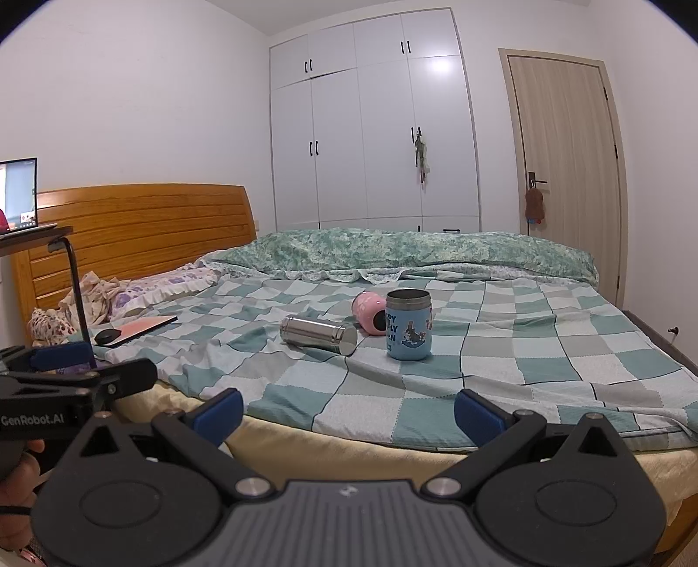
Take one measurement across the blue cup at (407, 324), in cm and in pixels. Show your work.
Physical size ≈ 7.6 cm
Endpoints: (386, 324), (431, 324)
Size in the image = 431 - 386 = 45 px
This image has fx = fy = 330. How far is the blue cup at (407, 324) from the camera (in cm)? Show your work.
Depth = focal length * physical size / size in the image = 330 * 7.6 / 45 = 55.7 cm
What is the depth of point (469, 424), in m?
0.117
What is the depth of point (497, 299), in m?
0.863
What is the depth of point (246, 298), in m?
1.067
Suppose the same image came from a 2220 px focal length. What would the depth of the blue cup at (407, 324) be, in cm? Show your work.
Depth = focal length * physical size / size in the image = 2220 * 7.6 / 45 = 374.9 cm
